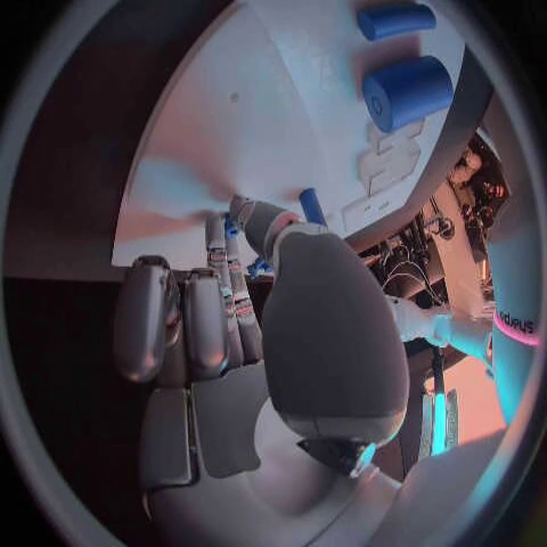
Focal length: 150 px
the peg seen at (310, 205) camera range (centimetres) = 12.8
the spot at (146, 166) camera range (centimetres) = 6.6
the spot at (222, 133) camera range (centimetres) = 7.3
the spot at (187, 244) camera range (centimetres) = 15.6
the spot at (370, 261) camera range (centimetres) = 147.7
